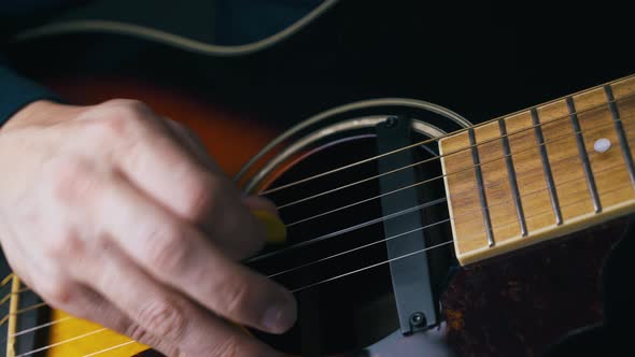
Q: What width must the gripper clear to close on the black metal hardware? Report lengths in cm.
A: 1.7 cm
Q: Along whichever side is longest, how long is the black metal hardware? Report lengths in cm.
A: 9.9 cm
Q: Tell me how far into the scene the black metal hardware sits, measured from the camera. Report lengths in cm.
A: 40.9 cm
